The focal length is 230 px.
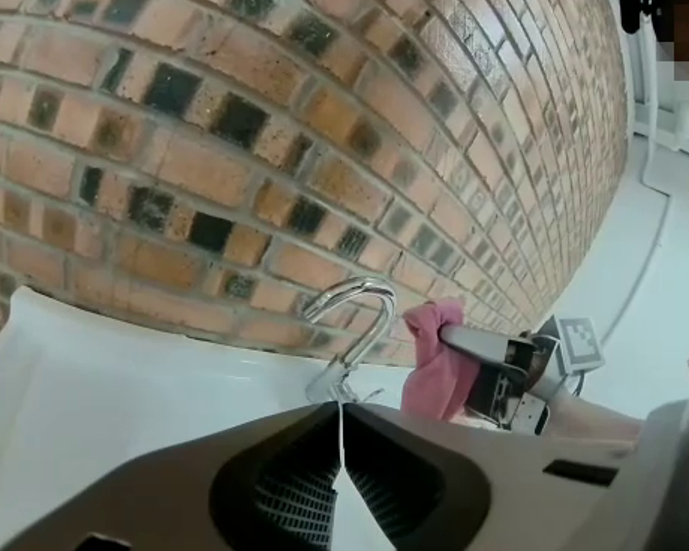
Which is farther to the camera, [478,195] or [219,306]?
[478,195]

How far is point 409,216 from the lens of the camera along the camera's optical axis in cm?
34.1

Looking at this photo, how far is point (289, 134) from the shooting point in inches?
8.78

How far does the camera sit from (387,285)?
0.281 m

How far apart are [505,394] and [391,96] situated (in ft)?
1.238

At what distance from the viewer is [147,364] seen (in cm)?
23.9

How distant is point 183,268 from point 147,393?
17.7 cm

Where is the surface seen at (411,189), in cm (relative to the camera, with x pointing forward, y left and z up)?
(31.7, -9.8, 12.9)

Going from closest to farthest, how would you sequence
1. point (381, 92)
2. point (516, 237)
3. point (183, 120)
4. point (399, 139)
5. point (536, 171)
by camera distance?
point (183, 120), point (381, 92), point (399, 139), point (536, 171), point (516, 237)

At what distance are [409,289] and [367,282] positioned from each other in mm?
197

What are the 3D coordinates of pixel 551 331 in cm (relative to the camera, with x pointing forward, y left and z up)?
(18.6, -22.3, -5.8)

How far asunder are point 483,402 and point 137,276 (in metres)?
0.450

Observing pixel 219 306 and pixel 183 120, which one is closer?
pixel 183 120

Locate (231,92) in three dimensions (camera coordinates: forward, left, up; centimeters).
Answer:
(17.9, 11.3, 18.6)

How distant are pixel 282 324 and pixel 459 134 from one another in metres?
0.412

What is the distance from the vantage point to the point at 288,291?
32.5 cm

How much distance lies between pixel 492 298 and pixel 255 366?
2.188 ft

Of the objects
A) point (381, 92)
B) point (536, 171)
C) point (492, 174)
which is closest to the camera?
point (381, 92)

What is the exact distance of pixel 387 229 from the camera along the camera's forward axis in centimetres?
33.8

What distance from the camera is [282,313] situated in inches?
13.41

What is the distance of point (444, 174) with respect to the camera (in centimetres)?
32.5

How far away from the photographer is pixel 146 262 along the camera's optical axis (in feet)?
0.731

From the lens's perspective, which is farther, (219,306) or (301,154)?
(219,306)
